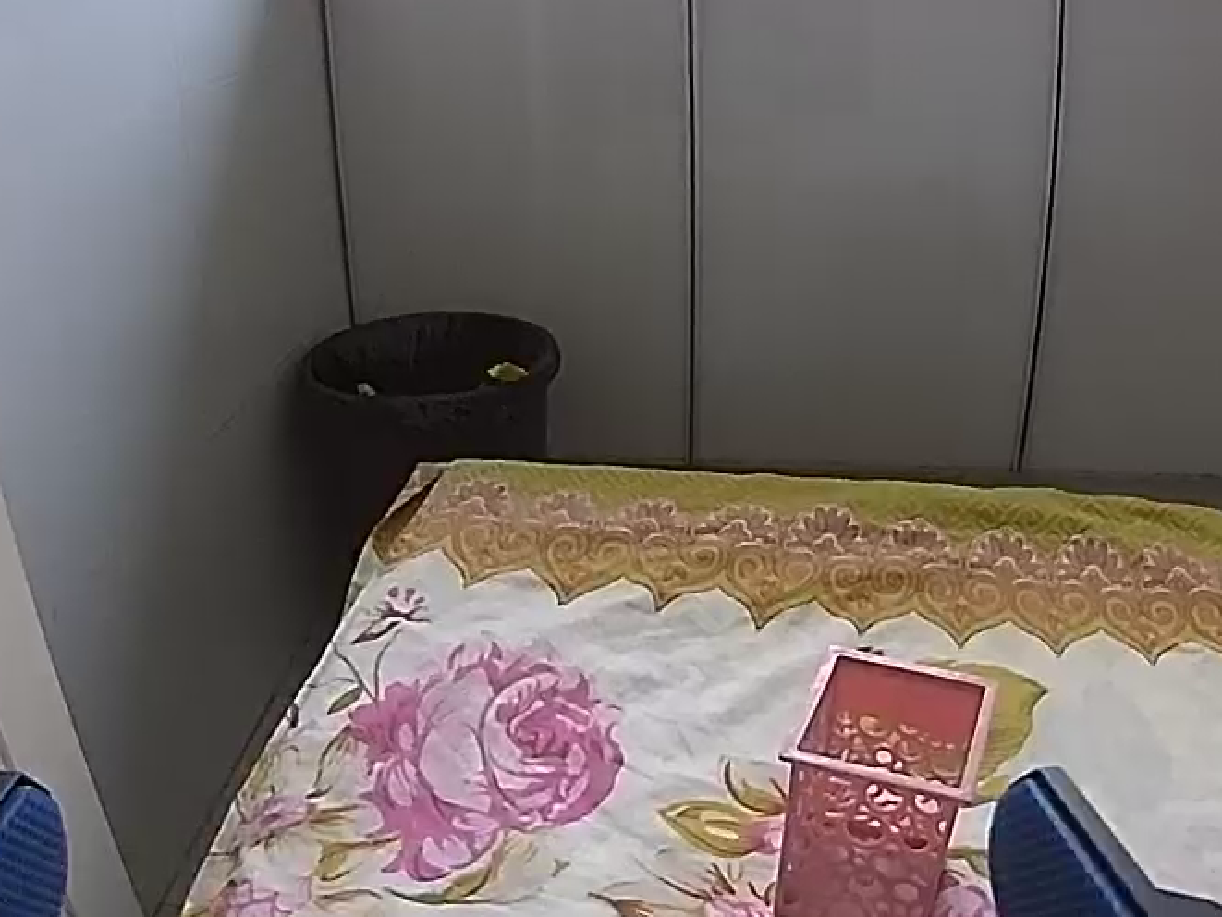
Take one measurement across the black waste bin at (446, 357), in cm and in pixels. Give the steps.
Physical size ≈ 26.9 cm
Edges: (319, 454), (553, 340)
Apparent size = sqrt((553 - 319)^2 + (454 - 340)^2) = 260 px
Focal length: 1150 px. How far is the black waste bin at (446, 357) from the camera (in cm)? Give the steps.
Depth = focal length * physical size / apparent size = 1150 * 26.9 / 260 = 119.0 cm
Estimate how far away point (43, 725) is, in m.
0.501
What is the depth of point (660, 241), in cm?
123.3
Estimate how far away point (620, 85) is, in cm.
116.3
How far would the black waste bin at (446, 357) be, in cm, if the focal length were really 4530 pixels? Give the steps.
Depth = focal length * physical size / apparent size = 4530 * 26.9 / 260 = 468.7 cm
